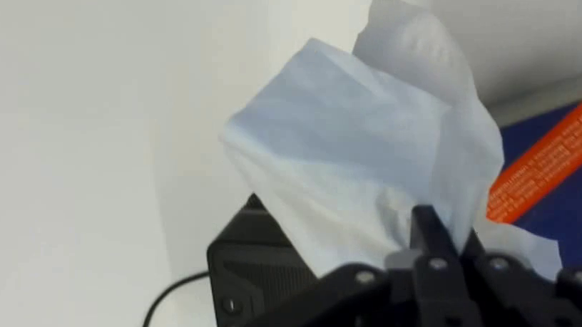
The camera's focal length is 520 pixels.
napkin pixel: (351, 132)
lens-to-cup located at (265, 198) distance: no cup in this image
